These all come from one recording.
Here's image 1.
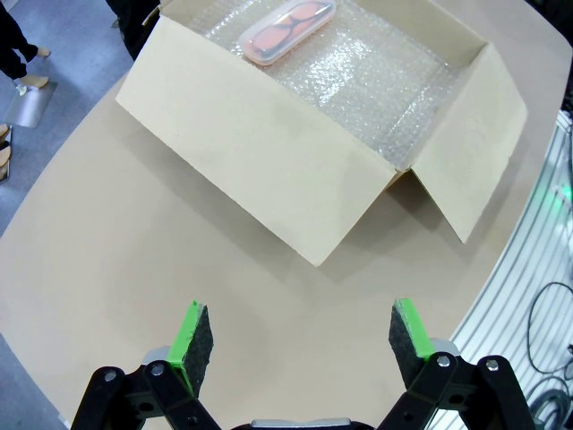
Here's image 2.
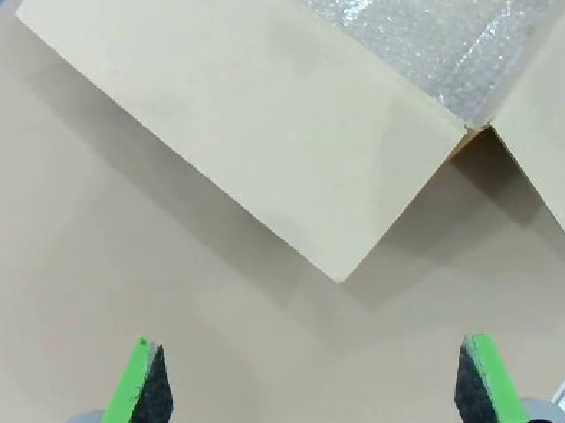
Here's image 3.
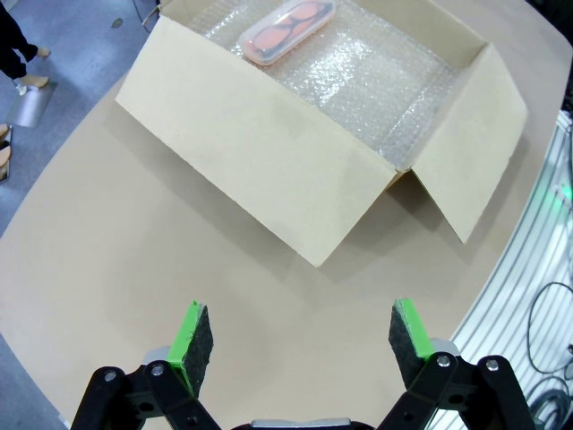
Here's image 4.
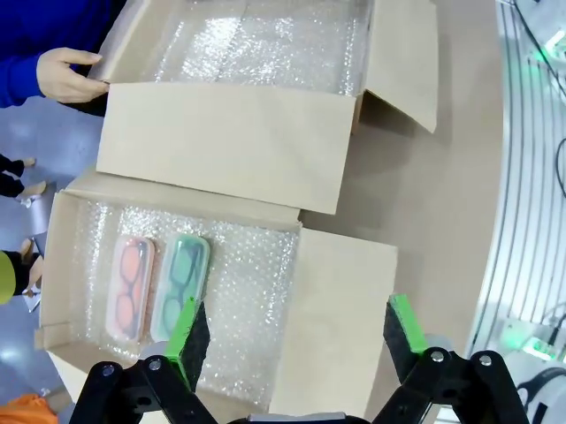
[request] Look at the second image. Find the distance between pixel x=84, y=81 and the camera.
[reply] approximately 16.2 inches
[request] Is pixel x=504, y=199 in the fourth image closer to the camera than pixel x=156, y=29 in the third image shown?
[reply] no
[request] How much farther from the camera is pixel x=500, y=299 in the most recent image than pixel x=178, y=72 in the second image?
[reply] 5.4 inches
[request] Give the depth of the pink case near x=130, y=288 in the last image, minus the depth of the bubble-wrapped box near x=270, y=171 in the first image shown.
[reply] 5.1 inches
